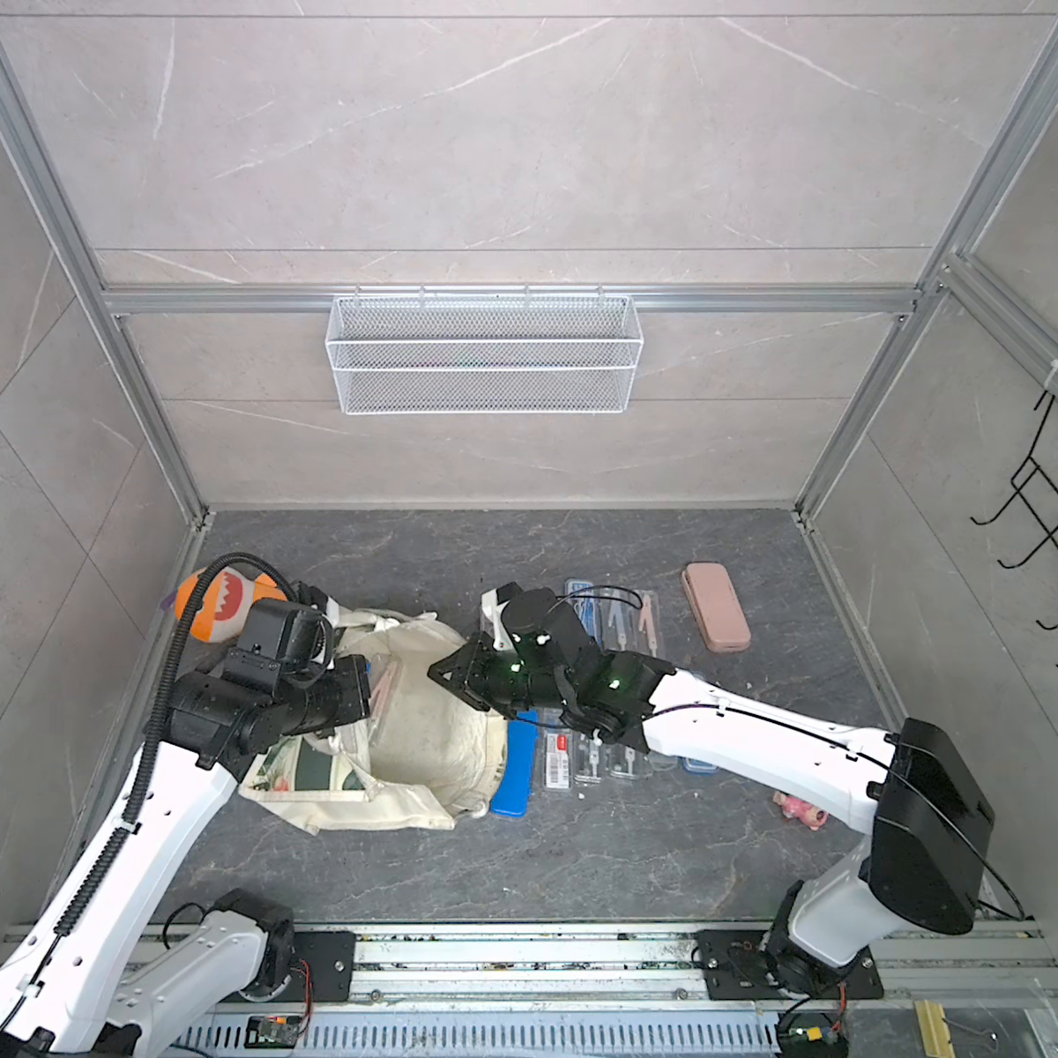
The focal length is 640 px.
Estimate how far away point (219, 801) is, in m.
0.478
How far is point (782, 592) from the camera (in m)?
1.112
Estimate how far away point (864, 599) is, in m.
1.114
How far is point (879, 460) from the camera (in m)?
1.075
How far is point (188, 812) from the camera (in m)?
0.451
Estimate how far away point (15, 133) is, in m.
0.762
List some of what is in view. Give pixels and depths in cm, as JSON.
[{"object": "pink glasses case", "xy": [724, 623], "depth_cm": 104.4}, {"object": "black wire hook rack", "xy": [1031, 487], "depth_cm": 78.8}, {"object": "aluminium base rail", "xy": [923, 967], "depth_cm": 76.4}, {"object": "white wire mesh basket", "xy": [528, 345], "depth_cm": 92.5}]
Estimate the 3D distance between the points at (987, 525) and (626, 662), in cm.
59.9
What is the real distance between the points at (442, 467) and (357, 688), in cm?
63.4
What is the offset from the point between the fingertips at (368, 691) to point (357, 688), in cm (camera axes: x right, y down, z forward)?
0.6, -2.5, -10.7
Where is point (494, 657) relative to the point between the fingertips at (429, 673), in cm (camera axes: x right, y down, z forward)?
7.4, -3.0, -7.6
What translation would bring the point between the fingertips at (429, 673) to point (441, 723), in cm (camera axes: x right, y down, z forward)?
0.7, 9.1, 12.4
